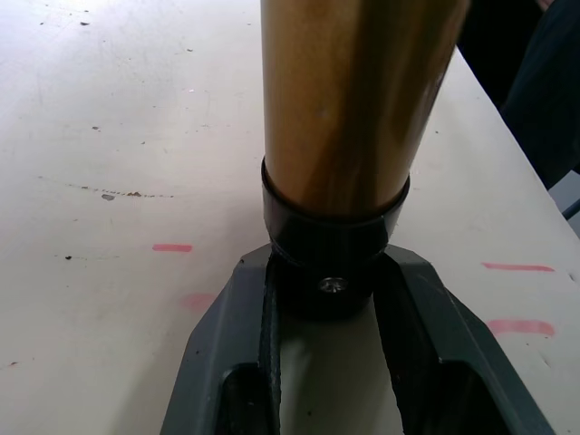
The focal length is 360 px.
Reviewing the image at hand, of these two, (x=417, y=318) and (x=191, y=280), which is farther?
(x=191, y=280)

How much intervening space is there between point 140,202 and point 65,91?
0.079 m

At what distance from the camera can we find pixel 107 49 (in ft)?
0.587

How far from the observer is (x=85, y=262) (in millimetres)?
100

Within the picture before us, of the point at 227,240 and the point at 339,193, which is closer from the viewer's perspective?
the point at 339,193

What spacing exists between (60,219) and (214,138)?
0.200ft

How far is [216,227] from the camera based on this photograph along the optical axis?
0.111 m

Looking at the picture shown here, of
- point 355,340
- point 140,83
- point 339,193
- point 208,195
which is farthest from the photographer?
point 140,83

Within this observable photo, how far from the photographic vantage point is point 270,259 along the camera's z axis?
0.264ft

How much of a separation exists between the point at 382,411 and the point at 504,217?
0.289ft

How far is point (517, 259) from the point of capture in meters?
0.117

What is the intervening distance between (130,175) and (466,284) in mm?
116

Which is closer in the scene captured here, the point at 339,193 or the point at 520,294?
the point at 339,193

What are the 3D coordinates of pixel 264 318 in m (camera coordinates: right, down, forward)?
(-0.005, 0.018, 0.064)

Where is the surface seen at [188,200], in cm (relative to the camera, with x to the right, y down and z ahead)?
(-3.3, -0.5, 11.7)

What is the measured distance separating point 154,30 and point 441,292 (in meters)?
0.202

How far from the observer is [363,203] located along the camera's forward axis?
0.204ft

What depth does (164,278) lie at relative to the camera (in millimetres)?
99

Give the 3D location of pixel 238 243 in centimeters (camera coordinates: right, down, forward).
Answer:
(-1.6, 0.8, 10.8)

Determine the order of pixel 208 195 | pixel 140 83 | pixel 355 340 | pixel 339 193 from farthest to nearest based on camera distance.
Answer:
pixel 140 83 > pixel 208 195 > pixel 355 340 > pixel 339 193

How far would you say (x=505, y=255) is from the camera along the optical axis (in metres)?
0.118

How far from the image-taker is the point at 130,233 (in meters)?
0.107

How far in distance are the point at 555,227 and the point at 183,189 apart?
13.4cm
